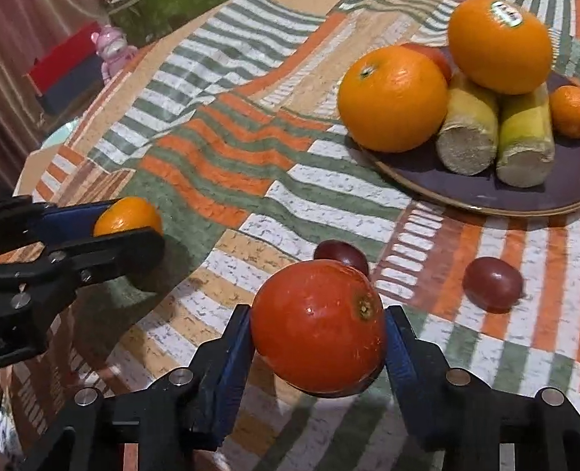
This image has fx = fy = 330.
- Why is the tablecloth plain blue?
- The tablecloth isn't plain blue; it has stripes in colours such as orange, green and white.
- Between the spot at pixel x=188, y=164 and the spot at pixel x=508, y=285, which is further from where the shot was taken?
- The spot at pixel x=188, y=164
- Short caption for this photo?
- Gripper over fruit on striped cloth
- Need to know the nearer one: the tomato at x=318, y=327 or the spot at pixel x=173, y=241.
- The tomato at x=318, y=327
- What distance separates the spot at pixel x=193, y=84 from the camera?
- 0.309 m
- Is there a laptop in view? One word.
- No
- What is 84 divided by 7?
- It's 12
